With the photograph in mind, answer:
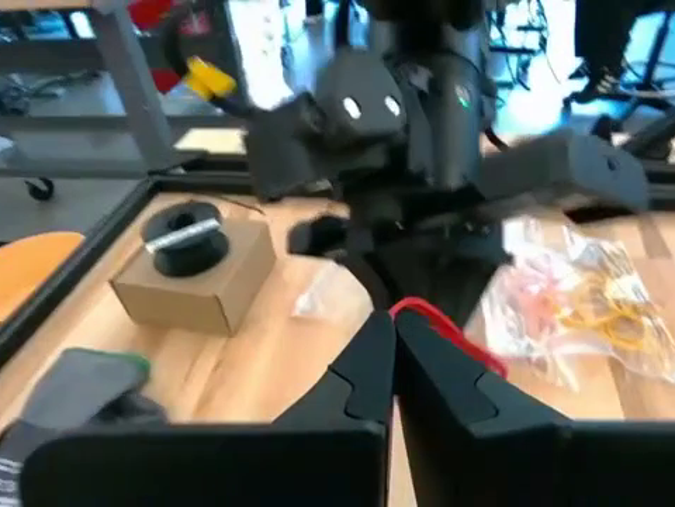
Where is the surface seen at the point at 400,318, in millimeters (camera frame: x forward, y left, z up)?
(100, -14, -14)

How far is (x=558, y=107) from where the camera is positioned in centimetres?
252.1

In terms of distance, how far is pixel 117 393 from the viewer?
34.1 centimetres

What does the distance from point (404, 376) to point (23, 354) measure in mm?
436

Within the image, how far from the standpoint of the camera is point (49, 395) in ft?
1.120

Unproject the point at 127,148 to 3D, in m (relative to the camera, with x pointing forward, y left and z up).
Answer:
(1.733, 0.787, 0.393)

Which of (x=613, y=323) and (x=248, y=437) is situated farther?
(x=613, y=323)

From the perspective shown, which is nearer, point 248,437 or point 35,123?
point 248,437

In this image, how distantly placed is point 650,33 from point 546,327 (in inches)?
109.07

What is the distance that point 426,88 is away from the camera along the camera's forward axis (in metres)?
0.197

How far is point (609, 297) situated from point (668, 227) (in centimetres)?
14.3

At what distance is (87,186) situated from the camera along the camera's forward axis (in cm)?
235.0

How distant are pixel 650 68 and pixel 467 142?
2.747m

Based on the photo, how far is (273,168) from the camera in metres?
0.175

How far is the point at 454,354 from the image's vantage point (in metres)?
0.079

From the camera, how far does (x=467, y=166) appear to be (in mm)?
193

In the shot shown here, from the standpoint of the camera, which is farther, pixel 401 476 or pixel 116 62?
pixel 116 62
